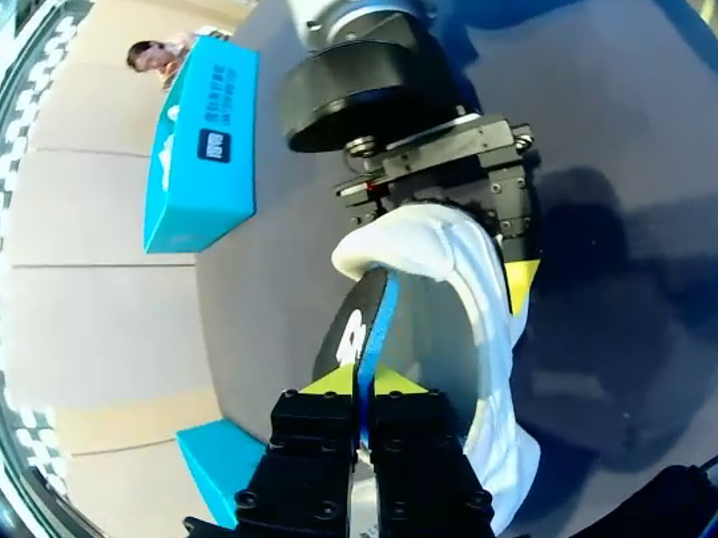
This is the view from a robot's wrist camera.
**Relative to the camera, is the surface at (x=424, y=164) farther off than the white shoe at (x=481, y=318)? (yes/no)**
yes

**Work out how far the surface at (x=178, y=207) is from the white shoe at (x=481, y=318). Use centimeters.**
36.6cm

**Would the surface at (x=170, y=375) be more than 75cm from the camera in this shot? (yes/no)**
yes

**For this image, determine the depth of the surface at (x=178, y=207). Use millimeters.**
310mm

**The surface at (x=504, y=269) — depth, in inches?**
5.4in

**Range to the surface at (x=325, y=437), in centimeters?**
7.4cm

